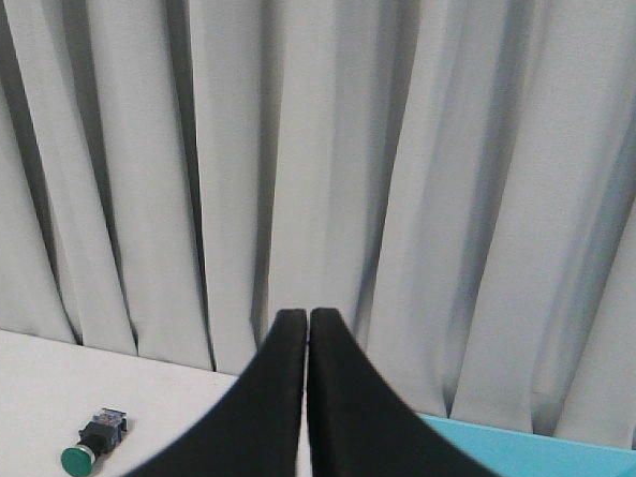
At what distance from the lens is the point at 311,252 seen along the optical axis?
604 mm

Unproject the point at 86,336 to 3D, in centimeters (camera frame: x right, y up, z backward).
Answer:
(-34.2, -14.4, -78.4)

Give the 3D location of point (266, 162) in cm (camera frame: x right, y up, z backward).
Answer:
(-6.0, 8.9, -60.9)

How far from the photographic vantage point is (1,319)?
80.9cm

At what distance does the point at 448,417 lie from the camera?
704mm

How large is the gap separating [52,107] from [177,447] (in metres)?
0.613

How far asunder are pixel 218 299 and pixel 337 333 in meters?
0.597

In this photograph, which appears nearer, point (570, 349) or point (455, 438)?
point (455, 438)

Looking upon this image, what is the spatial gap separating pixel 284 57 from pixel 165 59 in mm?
134

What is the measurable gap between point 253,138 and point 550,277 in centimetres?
34.2

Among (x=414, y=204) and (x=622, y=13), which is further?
(x=414, y=204)

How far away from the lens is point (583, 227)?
0.533 metres

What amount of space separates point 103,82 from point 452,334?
1.645 ft

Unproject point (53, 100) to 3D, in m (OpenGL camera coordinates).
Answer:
(-0.294, 0.153, -0.579)

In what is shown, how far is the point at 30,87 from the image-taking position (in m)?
0.576

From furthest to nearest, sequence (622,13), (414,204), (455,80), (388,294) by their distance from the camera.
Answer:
(388,294)
(414,204)
(455,80)
(622,13)

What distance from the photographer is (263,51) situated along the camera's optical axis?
535mm

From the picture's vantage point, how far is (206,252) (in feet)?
2.120

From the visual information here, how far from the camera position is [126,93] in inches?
22.30

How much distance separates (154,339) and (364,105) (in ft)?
1.505

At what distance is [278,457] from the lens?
63 millimetres

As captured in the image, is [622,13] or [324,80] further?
[324,80]

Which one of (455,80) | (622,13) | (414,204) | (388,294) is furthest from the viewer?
(388,294)
